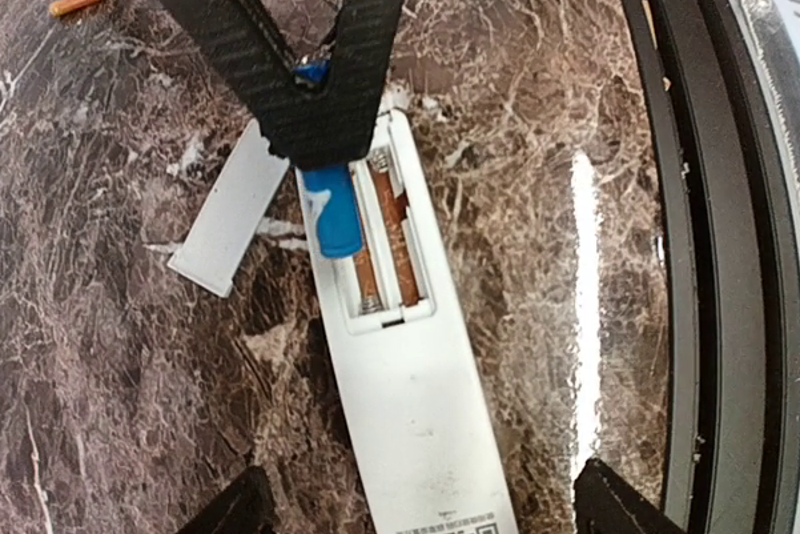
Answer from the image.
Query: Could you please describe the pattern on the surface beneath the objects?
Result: The surface has a brown, marble-like pattern with lighter, irregular veins.
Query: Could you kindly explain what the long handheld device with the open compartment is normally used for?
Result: It is a remote control, normally used to operate an appliance such as a television or air conditioner from a distance.
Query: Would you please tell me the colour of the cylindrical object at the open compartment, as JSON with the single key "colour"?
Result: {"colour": "blue"}
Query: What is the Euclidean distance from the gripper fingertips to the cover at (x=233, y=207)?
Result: around 4.3 inches
